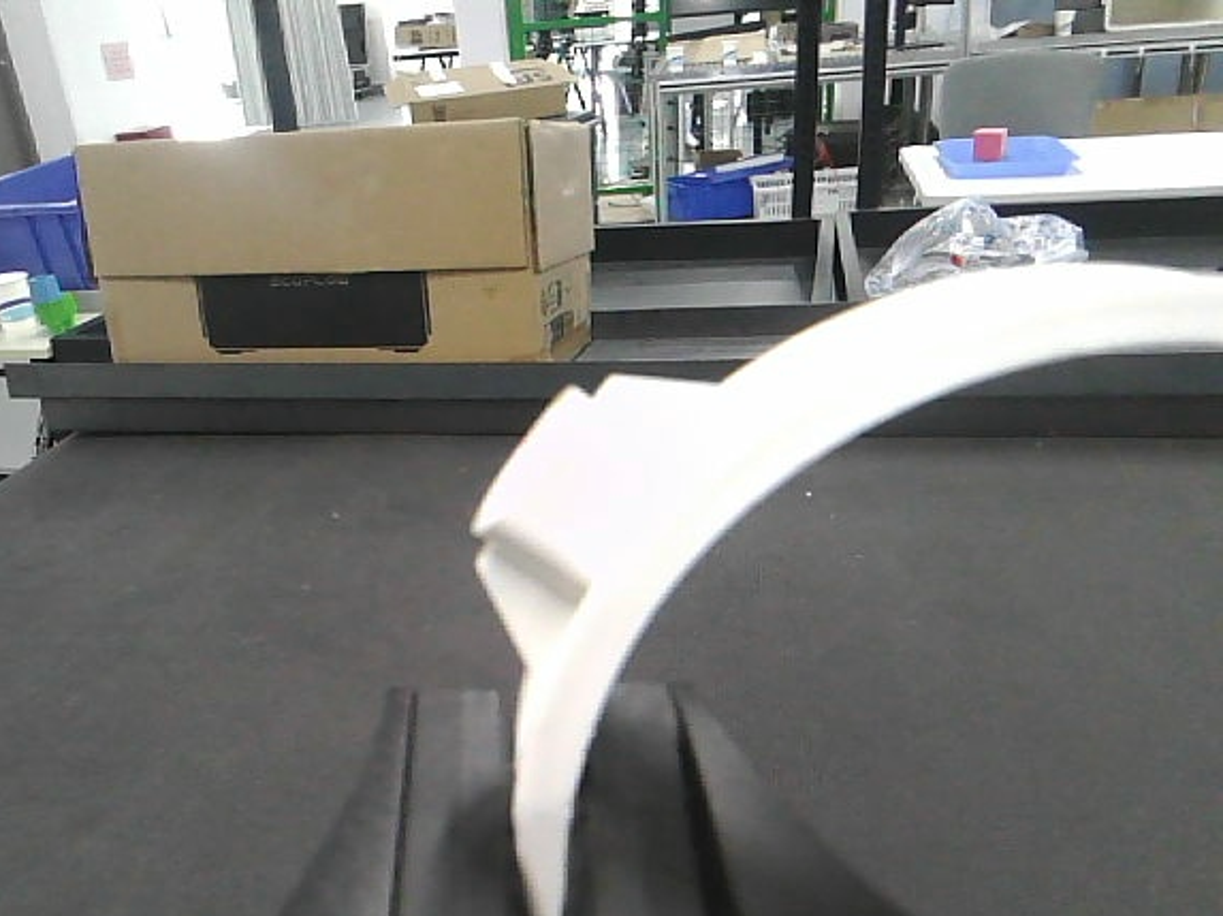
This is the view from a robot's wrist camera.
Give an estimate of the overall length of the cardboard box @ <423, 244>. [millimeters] Approximately 509 mm.
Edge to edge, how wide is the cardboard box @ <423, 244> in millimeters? Something like 221 mm.
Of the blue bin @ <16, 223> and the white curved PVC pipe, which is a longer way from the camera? The blue bin sits farther back.
